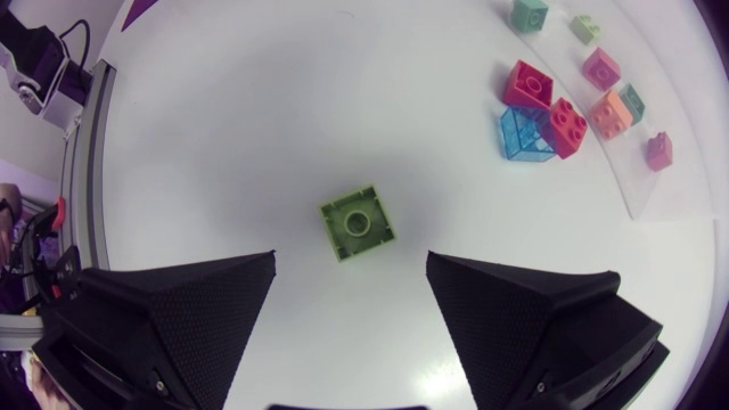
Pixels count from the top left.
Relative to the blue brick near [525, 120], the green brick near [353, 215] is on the left in the image.
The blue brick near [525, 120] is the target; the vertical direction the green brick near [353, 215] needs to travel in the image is up.
